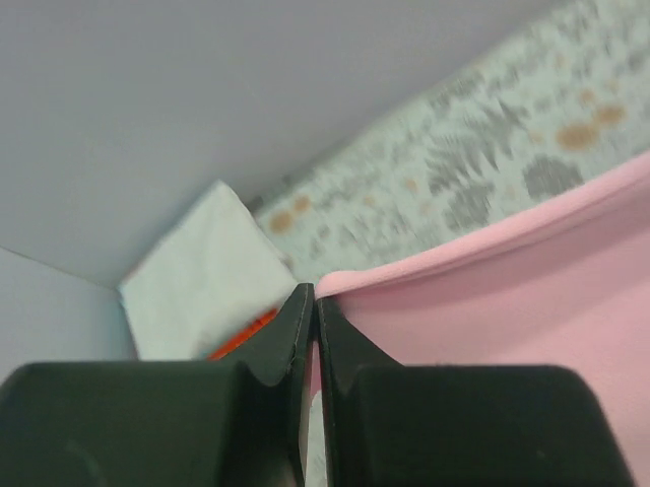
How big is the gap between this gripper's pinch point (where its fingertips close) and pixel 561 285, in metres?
0.109

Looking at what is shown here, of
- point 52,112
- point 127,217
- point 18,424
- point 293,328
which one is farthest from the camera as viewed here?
point 127,217

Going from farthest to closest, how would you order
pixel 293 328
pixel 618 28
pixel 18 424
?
pixel 618 28 > pixel 293 328 > pixel 18 424

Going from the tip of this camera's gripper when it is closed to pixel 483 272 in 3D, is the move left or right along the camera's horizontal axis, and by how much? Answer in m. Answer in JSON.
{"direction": "right", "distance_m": 0.075}

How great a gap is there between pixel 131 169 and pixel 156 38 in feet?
0.565

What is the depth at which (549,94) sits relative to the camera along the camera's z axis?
45.9cm

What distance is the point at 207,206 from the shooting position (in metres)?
0.526

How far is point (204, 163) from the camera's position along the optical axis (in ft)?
1.796

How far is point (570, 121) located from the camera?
0.437 metres

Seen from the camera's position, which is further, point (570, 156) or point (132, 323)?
point (132, 323)

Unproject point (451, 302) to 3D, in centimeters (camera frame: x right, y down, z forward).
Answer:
(6.1, 2.5, 18.2)

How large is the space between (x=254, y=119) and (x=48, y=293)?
367 millimetres

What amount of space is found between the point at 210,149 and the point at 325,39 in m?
0.202

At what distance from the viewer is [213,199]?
0.529m

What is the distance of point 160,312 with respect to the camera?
1.720ft

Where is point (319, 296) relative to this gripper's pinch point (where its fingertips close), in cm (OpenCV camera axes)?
(0.2, -0.2, -2.1)

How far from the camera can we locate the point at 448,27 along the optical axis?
530mm

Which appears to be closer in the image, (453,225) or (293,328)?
(293,328)

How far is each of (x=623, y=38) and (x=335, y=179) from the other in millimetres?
366

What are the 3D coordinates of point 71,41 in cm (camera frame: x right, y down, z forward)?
(-23.4, -19.7, 37.6)

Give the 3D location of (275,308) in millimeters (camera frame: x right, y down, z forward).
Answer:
(-49, 73, 475)

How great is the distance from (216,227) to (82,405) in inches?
19.47

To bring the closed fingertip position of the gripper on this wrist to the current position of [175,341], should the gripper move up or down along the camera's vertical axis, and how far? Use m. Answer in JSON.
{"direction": "down", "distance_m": 0.101}

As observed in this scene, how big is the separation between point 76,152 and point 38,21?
144mm

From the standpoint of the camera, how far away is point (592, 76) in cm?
44.5

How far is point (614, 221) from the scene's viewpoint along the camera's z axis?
15.8 centimetres

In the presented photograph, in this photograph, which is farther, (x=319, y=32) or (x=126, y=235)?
(x=126, y=235)
